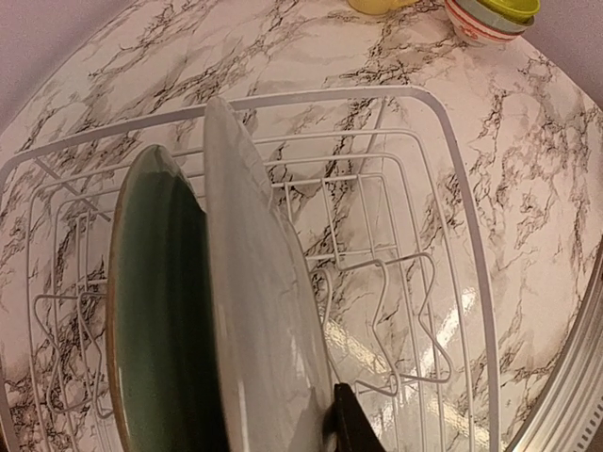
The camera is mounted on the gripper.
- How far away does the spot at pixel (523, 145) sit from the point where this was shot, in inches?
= 11.7
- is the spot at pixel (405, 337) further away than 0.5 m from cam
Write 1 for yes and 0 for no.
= 0
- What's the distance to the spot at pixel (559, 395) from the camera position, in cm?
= 23.4
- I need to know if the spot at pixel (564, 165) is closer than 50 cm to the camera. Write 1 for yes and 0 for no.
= 1
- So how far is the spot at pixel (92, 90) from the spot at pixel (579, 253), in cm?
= 60.1
